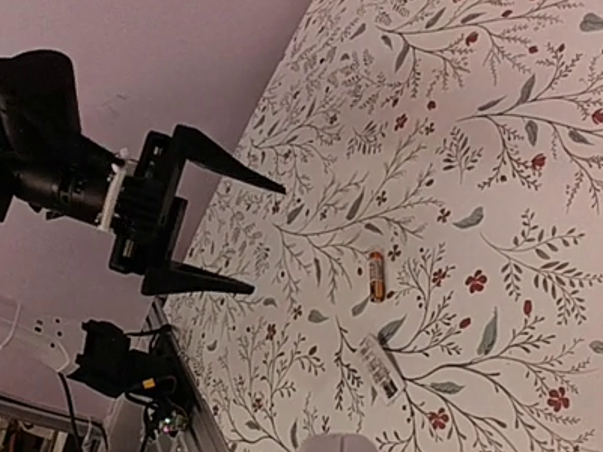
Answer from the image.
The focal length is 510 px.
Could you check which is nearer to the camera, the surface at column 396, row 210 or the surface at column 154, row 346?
the surface at column 396, row 210

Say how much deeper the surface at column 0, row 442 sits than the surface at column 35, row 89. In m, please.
0.882 m

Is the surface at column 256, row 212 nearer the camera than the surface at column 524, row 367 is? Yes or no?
no

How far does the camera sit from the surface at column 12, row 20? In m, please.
0.664 m

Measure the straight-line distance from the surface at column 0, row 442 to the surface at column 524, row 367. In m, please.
1.421 m

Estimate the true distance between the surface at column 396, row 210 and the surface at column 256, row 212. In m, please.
0.270 m

